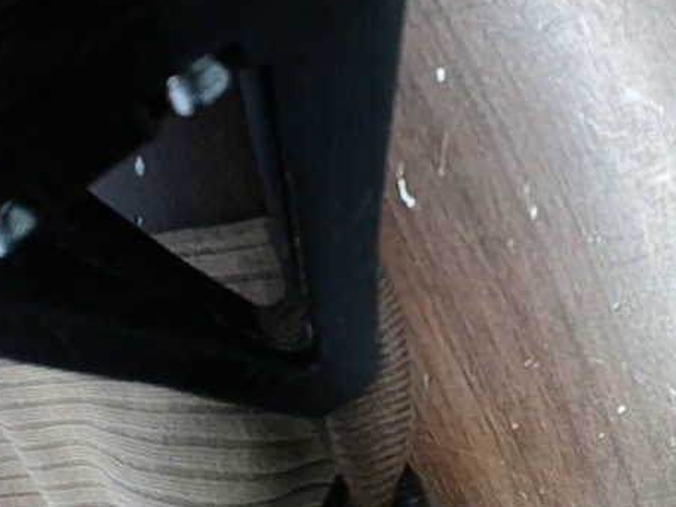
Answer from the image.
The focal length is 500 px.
Straight-line distance, pixel (295, 411) to pixel (22, 307), in inches? Number only. Answer: 2.0
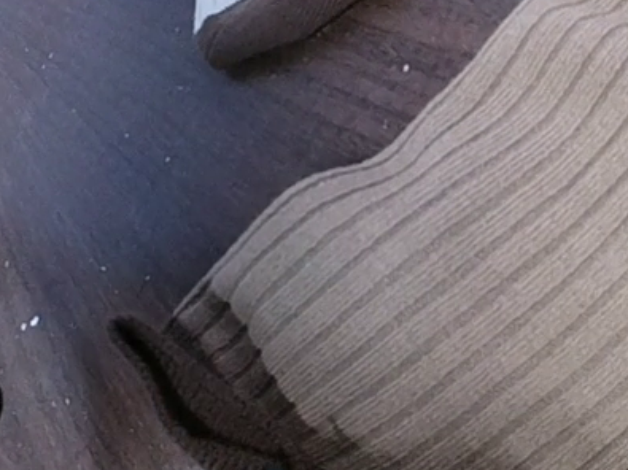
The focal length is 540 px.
Straight-line distance, pixel (131, 419) to pixel (538, 312), in inches? Number only. Answer: 4.0
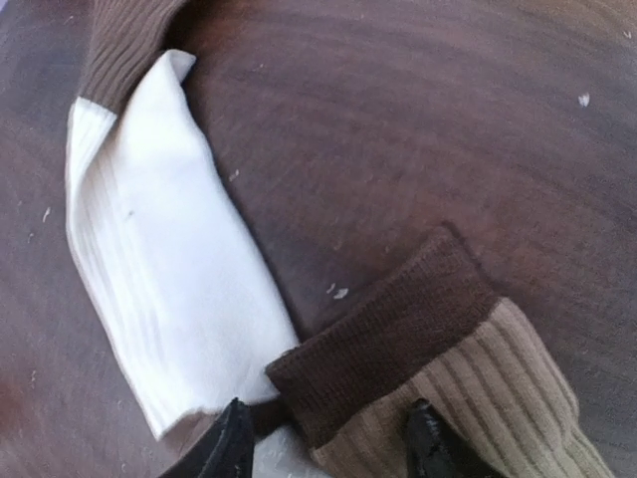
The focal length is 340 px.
Straight-line distance, pixel (129, 424) to pixel (241, 271), in inches? Number only. Answer: 3.7
